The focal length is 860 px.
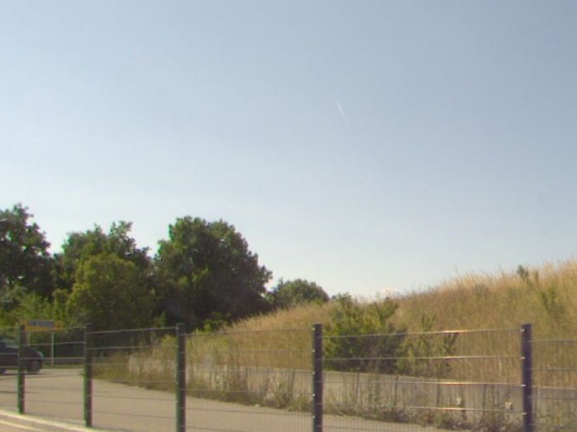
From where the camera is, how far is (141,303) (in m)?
70.9

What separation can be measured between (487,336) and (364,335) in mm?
3059

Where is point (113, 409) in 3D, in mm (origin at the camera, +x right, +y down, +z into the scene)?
(-2959, 3271, 15676)

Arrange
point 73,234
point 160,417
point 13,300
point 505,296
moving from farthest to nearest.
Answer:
point 73,234, point 13,300, point 505,296, point 160,417

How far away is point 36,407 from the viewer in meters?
16.1

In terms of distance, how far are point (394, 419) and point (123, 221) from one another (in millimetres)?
71700

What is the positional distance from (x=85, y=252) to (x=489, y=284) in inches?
2419

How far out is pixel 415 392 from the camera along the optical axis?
45.0 ft

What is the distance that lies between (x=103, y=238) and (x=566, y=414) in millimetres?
74000

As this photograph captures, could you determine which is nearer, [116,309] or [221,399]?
[221,399]

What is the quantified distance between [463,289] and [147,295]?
186 feet

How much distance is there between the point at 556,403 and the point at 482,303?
33.6ft

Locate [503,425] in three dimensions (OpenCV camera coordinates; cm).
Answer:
(308, 291, 1194)

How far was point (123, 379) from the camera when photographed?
2533 cm

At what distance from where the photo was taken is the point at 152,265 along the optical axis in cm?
7992

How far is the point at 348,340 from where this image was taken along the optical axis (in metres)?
17.6

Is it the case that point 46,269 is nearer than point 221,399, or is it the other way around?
point 221,399

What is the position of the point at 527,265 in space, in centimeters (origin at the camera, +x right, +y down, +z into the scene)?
(771, 148, 2706)

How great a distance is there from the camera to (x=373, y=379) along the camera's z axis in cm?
1442

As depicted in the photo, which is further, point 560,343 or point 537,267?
point 537,267

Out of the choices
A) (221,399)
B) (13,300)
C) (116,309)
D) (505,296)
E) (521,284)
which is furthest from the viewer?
(13,300)

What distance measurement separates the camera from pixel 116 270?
235ft

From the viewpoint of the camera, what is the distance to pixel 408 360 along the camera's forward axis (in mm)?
19315
